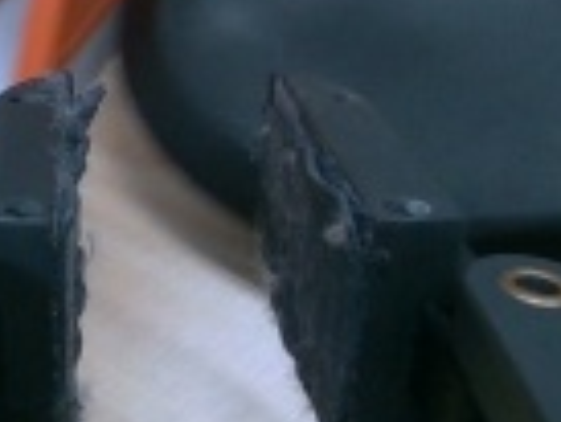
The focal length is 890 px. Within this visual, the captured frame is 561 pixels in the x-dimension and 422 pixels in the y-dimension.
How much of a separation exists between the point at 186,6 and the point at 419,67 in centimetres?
4.3

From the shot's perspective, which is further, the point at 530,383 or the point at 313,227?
the point at 313,227

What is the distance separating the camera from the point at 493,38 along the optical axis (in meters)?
0.16

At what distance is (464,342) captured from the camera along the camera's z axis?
2.93 inches

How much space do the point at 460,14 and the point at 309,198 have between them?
0.287 ft

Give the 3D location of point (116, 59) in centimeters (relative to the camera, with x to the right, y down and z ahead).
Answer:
(-3.5, -3.2, 18.7)

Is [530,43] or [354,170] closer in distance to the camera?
[354,170]

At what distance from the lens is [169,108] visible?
15.8 cm

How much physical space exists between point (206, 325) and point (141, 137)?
41 mm

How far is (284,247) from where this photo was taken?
98 mm

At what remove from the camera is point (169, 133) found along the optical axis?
0.16m

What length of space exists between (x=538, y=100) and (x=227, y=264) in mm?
61

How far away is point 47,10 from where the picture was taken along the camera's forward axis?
0.521ft

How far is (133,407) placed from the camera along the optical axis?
0.16 m

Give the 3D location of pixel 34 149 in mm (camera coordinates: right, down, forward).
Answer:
(-23, -6, 82)

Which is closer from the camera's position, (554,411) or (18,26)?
(554,411)

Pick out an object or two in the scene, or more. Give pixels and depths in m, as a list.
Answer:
- black slipper [550,43]: 0.163 m

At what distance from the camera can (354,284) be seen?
0.259 ft
